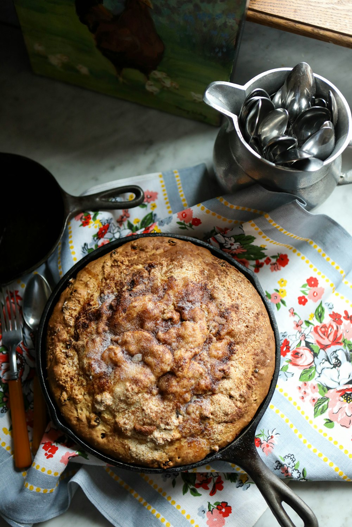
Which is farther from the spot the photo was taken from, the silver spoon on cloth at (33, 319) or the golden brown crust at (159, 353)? silver spoon on cloth
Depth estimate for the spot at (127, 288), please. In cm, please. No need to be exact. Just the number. 75
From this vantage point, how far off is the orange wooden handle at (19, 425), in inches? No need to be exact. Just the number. 32
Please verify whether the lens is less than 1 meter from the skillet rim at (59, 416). Yes
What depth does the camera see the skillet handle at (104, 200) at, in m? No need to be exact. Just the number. 0.86
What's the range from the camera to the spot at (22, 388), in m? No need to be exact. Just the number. 0.83
